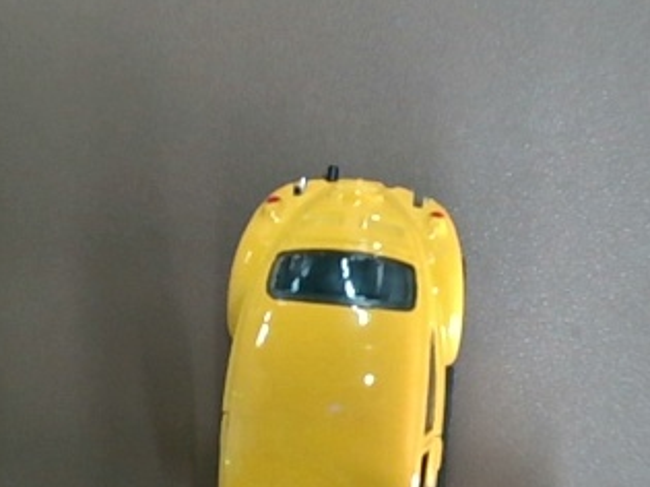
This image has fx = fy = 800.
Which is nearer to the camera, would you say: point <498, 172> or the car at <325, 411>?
The car at <325, 411>.

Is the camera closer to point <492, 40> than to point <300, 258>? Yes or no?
No.

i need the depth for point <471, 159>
16.9 centimeters.

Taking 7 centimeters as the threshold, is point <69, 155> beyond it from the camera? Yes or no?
Yes.

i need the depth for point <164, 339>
17.3 centimeters.

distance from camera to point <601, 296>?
16.6 centimeters.

